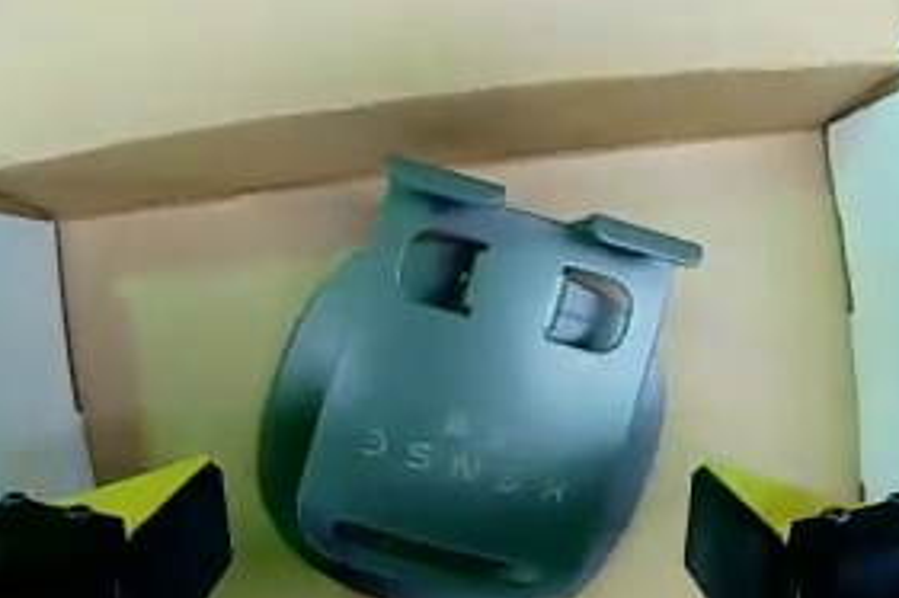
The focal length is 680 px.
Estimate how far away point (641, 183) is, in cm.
14.1
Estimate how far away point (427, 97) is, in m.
0.104
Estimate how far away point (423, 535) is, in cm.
11.7
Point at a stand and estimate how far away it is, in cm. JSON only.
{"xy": [468, 430], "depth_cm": 11.8}
